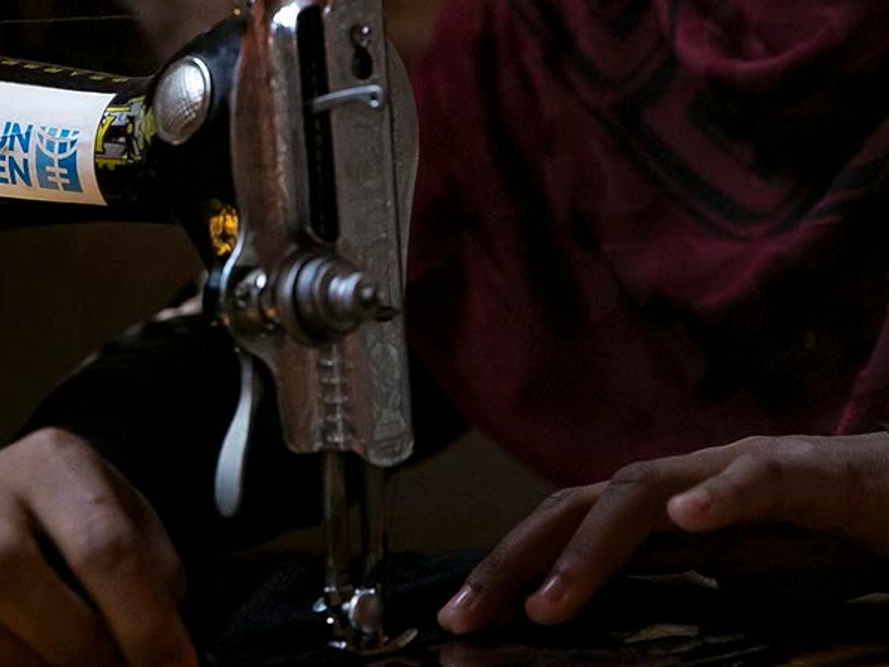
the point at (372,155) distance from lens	0.83 metres.
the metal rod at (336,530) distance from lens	0.83 metres.
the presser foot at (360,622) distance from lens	0.83 metres.
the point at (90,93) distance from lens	0.89 metres.
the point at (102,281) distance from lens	1.31 metres.
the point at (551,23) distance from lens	1.20 metres.
